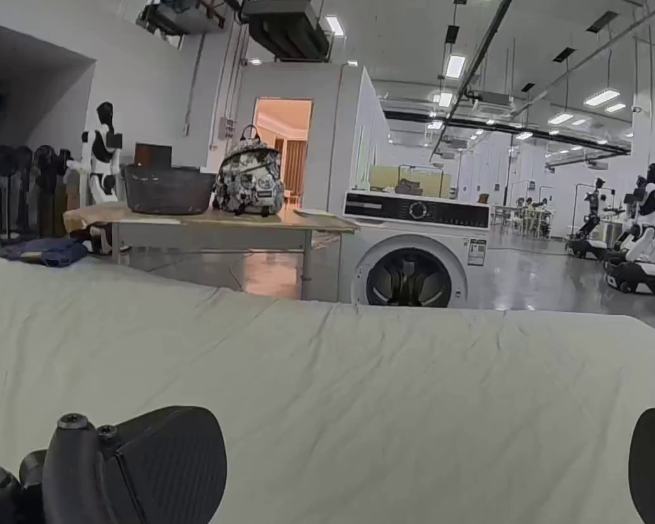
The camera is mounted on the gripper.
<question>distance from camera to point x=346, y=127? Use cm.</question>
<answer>Around 615.3 centimetres.</answer>
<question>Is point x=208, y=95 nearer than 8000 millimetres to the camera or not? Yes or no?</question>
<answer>yes</answer>
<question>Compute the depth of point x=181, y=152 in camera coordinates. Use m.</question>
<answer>About 6.058 metres.</answer>
